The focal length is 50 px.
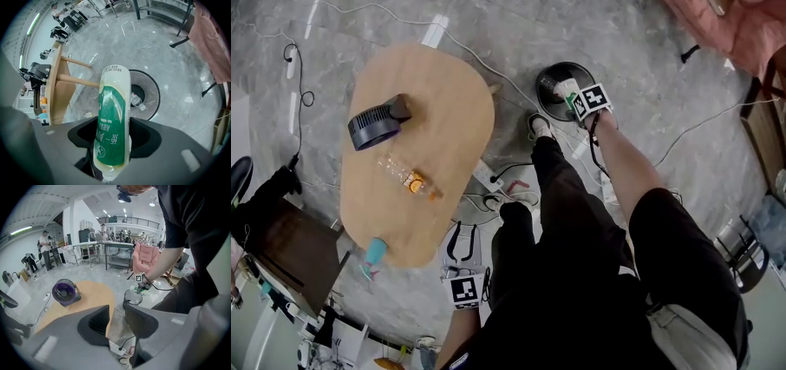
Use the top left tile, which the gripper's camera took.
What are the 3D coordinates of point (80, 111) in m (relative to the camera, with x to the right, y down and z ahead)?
(-0.530, 0.315, 0.733)

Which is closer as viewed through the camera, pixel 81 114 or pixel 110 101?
pixel 110 101

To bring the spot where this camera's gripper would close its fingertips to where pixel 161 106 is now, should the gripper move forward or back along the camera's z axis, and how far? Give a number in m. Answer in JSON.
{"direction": "forward", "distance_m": 0.257}

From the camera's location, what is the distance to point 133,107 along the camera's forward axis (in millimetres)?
455

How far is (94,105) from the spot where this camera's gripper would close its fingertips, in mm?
579

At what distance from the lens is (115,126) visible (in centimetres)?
6.2

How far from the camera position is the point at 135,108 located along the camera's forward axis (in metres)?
0.450

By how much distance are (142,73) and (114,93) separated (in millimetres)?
183

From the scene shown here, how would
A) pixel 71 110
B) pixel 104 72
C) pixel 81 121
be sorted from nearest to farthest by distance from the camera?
pixel 81 121, pixel 104 72, pixel 71 110

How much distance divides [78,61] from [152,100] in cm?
83.4

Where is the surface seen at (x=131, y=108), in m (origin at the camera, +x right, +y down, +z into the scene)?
(0.157, 0.153, 0.460)

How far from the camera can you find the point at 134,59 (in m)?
0.469

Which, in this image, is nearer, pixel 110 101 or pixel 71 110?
pixel 110 101

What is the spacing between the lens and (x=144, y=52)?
42.7 cm

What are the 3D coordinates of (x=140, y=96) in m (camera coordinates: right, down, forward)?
(0.216, 0.041, 0.435)

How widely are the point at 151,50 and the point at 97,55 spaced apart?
65.7 cm

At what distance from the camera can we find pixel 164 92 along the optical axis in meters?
0.358

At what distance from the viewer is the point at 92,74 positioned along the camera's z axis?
2.167ft

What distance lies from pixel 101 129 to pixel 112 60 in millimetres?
634

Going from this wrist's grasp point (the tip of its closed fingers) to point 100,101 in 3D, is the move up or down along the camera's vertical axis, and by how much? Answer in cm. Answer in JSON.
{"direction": "up", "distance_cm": 3.7}

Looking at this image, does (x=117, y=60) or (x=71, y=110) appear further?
(x=71, y=110)

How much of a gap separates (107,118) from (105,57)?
0.711 meters

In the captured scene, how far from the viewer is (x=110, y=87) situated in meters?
0.077

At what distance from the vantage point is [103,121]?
6.5cm

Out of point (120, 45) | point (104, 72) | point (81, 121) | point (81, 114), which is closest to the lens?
point (81, 121)

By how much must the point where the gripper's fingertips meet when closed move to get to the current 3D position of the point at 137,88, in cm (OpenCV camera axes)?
(20.3, -7.3, 33.6)

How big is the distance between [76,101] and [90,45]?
3.324 feet
